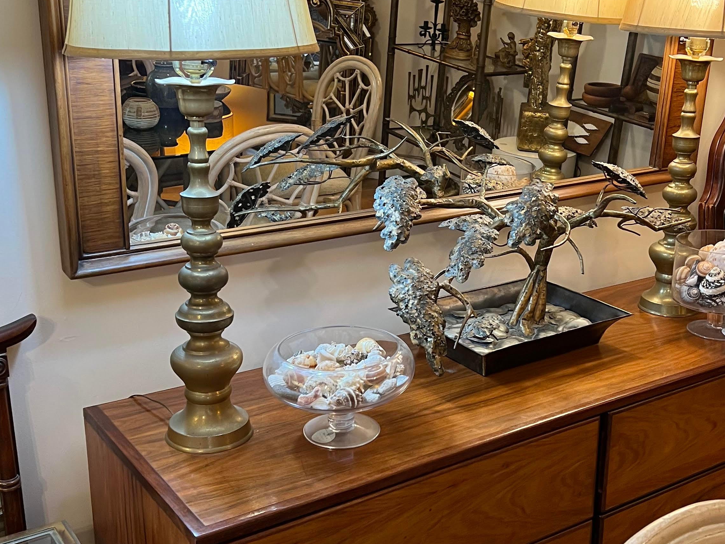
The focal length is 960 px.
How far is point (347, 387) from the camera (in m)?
1.461
